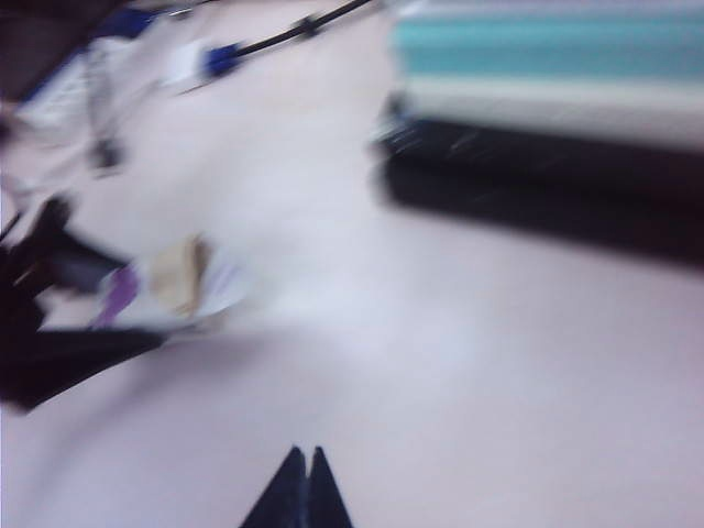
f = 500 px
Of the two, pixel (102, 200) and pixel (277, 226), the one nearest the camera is pixel (277, 226).
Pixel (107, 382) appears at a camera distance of 34 centimeters.
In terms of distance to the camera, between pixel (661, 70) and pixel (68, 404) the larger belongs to pixel (68, 404).
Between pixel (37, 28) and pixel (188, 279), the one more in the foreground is pixel (188, 279).
